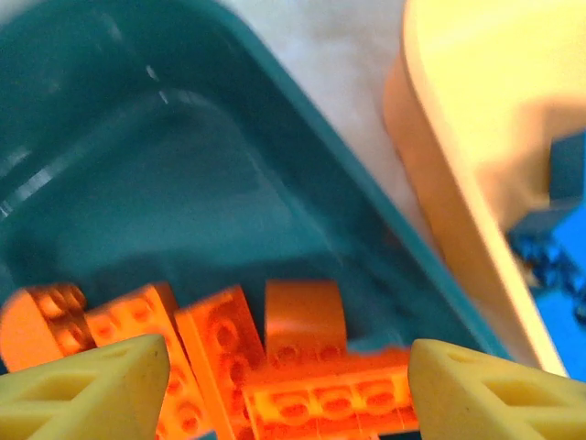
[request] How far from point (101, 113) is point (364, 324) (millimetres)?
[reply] ~151mm
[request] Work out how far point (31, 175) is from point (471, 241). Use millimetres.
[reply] ~183mm
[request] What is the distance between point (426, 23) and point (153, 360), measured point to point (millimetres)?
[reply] ~168mm
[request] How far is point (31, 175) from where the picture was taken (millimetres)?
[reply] ~160mm
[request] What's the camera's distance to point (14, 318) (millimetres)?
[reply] ~135mm
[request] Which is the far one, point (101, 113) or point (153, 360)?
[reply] point (101, 113)
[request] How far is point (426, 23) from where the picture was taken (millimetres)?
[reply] ~156mm
